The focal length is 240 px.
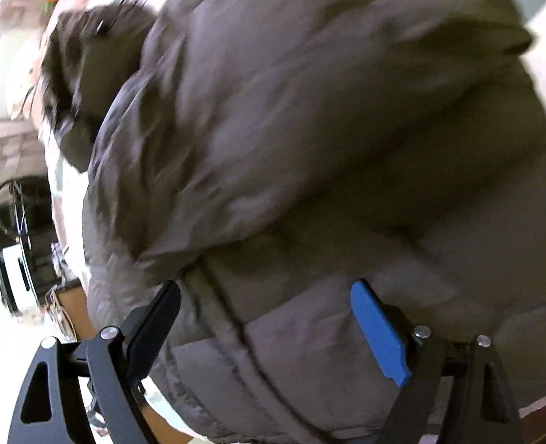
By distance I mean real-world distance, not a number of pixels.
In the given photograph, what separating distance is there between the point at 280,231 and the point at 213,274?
88 mm

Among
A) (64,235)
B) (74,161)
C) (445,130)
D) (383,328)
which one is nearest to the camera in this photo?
(383,328)

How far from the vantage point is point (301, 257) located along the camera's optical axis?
0.177 m

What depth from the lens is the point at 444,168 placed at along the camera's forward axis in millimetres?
117

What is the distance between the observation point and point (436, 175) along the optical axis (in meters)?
0.121

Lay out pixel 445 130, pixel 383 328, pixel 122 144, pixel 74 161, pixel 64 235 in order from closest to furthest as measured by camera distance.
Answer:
pixel 383 328 → pixel 445 130 → pixel 122 144 → pixel 74 161 → pixel 64 235

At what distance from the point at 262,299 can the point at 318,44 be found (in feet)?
0.614

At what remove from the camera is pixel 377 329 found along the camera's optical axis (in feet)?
0.282

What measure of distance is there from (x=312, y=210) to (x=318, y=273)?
0.046 m

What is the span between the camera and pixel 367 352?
0.512ft

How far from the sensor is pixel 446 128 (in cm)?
11.1

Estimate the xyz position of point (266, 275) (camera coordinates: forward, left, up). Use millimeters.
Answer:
(195, 6, -44)

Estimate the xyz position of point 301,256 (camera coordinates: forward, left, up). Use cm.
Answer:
(17.7, -2.1, -2.6)

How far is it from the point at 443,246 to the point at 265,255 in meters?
0.134

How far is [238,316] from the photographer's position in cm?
21.4

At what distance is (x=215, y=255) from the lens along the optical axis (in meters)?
0.221

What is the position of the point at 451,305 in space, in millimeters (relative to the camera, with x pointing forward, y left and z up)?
(120, -118, -55)

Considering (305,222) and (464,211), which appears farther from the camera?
(305,222)

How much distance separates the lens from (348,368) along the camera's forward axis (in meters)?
0.164

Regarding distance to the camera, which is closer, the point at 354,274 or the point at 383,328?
the point at 383,328

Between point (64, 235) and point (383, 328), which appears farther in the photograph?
point (64, 235)

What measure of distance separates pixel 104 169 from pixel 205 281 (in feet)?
0.474

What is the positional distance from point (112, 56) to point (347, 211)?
0.328 metres
